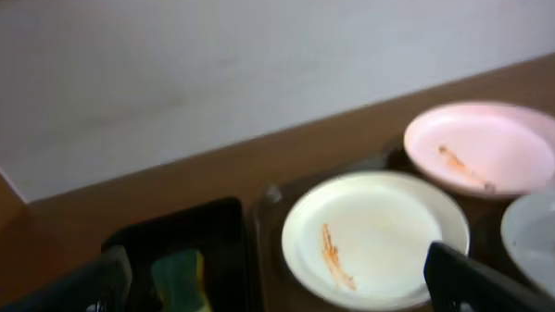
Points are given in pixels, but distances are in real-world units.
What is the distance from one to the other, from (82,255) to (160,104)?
0.292 m

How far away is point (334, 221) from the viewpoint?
36.5 centimetres

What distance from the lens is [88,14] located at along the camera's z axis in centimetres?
50.3

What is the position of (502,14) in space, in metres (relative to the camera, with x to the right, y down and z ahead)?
(0.432, -0.272, 0.565)

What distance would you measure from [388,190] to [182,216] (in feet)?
0.883

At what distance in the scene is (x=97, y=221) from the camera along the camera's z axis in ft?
1.674

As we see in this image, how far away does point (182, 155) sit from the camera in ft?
2.109

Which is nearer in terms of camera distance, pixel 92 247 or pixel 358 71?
pixel 92 247

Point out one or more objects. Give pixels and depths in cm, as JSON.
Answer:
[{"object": "back plate", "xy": [484, 151], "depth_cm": 39.4}]

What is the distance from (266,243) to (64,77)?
0.485 metres

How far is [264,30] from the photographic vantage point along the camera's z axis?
1.781 feet

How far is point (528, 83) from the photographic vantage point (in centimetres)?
53.1

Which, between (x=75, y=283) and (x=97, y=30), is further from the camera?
(x=97, y=30)

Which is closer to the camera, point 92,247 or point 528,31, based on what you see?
point 92,247

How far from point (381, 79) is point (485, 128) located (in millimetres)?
232

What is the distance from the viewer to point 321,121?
0.618 metres

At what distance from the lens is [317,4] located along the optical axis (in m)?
0.531

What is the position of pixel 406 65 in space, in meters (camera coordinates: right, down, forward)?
(0.258, -0.182, 0.597)
